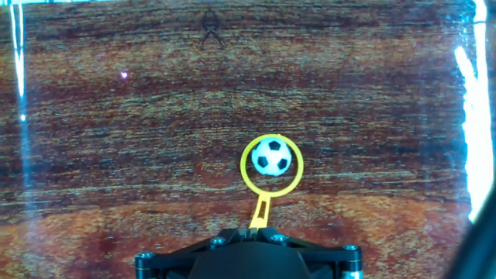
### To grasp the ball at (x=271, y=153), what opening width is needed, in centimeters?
Close to 3.3cm.

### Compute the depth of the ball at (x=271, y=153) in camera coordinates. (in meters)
It's about 0.295m away.

